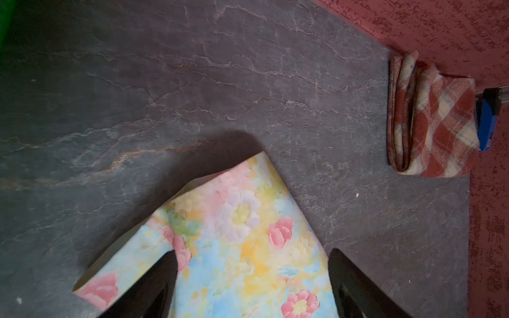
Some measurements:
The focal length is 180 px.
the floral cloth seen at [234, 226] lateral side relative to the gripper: left
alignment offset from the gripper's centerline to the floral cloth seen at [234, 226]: left by 17 mm, down by 52 mm
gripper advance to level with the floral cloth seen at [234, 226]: 72 mm
